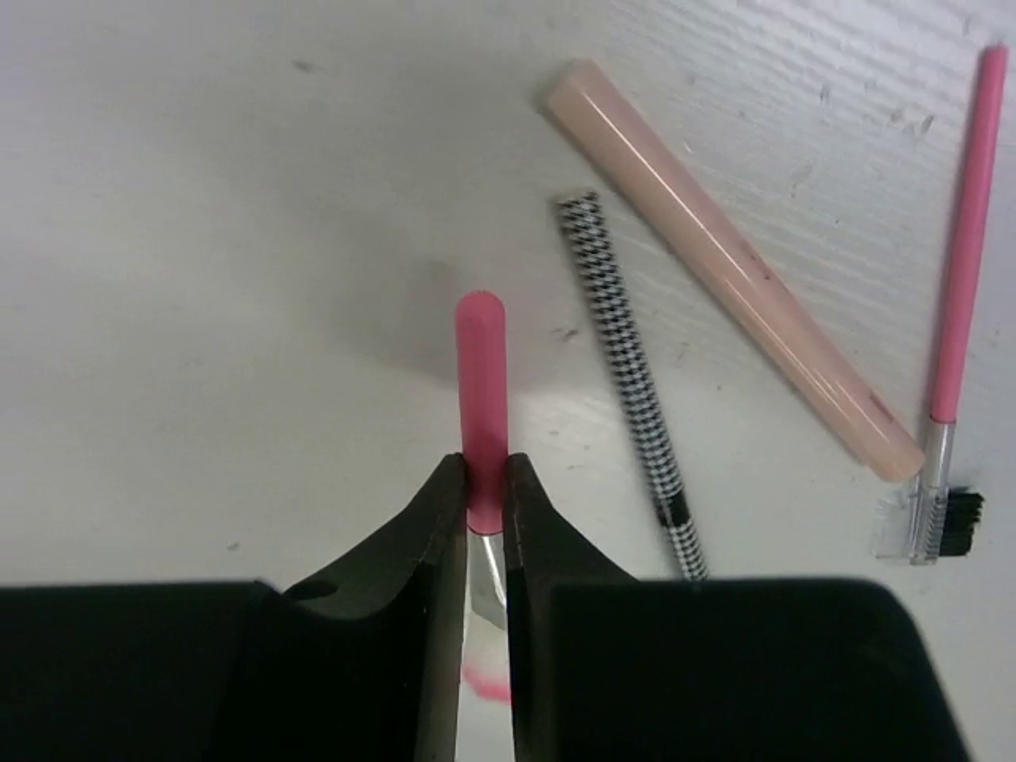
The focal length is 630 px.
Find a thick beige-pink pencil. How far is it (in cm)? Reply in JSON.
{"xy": [588, 103], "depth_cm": 13.5}
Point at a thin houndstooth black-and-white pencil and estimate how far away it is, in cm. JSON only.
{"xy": [580, 213], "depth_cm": 14.5}
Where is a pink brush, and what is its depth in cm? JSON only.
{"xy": [937, 535], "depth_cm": 17.4}
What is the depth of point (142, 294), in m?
0.17
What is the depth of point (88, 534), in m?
0.21
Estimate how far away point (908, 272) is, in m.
0.15
